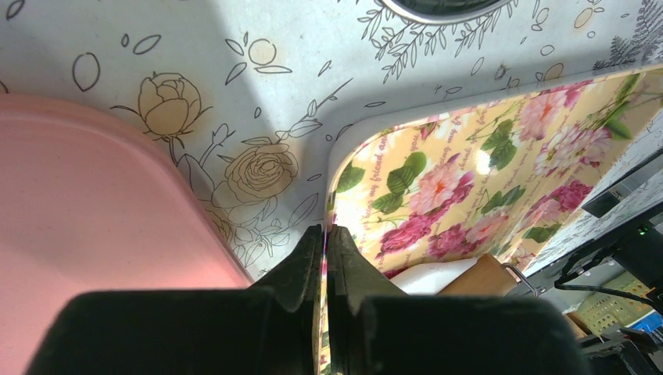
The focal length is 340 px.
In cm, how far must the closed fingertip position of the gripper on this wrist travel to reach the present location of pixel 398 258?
7.3

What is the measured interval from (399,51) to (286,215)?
7.7 cm

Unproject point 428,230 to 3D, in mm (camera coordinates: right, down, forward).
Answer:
(57, 24, 200)

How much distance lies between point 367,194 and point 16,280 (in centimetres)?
12.7

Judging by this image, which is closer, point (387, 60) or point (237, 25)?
point (237, 25)

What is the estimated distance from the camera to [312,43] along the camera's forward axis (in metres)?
0.10

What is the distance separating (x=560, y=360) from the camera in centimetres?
2.9

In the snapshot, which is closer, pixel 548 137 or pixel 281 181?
pixel 281 181

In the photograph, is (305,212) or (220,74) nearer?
(220,74)

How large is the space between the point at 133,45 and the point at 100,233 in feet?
0.20

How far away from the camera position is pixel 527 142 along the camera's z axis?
18.5 cm

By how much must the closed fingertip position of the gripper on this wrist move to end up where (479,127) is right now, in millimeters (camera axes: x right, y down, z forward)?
(70, -48, 5)

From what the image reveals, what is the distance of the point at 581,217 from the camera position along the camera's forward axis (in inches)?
13.36

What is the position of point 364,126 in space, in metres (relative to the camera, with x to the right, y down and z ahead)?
(0.011, -0.024, 0.122)

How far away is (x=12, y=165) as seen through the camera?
82 millimetres

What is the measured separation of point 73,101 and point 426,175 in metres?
0.14

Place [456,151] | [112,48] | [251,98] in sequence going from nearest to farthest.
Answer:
1. [112,48]
2. [251,98]
3. [456,151]

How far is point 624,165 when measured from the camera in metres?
0.29

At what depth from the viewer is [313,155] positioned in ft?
0.42

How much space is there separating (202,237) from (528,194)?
216 mm

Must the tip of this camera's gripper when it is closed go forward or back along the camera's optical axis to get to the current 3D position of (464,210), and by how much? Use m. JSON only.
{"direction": "forward", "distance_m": 0.055}

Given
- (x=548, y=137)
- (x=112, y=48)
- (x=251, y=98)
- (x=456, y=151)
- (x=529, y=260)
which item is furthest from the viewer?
(x=529, y=260)

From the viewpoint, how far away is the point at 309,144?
0.12 m

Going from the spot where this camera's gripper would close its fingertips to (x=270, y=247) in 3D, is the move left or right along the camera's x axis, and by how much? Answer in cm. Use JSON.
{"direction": "left", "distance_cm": 2.7}

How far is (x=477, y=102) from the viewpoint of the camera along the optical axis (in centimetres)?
13.6

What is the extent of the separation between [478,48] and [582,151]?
0.16 metres

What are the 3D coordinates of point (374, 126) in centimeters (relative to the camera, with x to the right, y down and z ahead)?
(1.5, -2.3, 12.0)
